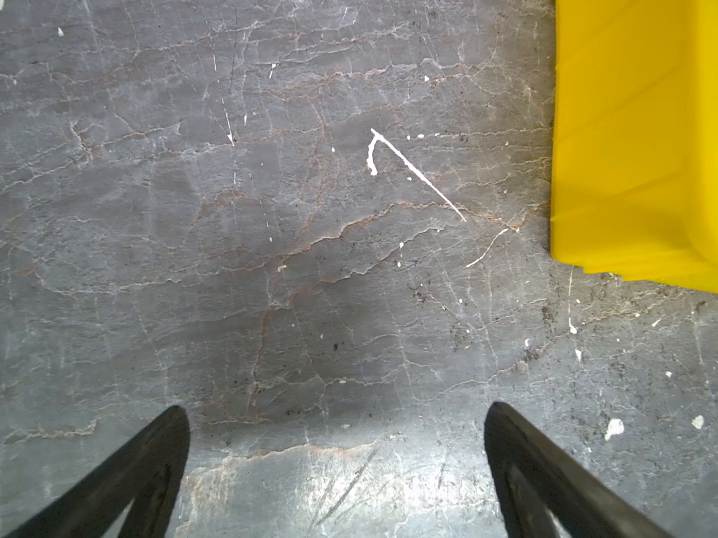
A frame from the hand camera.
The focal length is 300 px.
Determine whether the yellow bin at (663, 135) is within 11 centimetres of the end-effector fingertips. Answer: Nope
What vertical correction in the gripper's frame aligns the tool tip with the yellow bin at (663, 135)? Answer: Up: 7.4 centimetres
